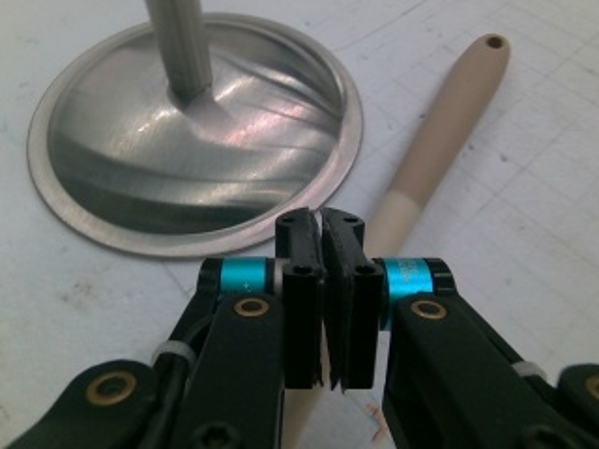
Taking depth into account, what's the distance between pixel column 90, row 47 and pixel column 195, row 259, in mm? About 135 mm.
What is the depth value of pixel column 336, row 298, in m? About 0.078 m.
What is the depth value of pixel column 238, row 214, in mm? About 154 mm.
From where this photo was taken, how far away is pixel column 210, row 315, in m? About 0.074 m.
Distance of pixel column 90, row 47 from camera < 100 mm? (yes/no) No.
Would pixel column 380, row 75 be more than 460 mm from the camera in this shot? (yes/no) No.
